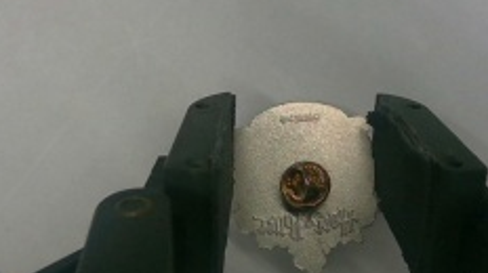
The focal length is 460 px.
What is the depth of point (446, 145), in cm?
7.8
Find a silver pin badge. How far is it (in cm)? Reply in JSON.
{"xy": [303, 160], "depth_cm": 9.9}
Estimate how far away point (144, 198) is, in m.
0.072
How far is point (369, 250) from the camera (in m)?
0.115
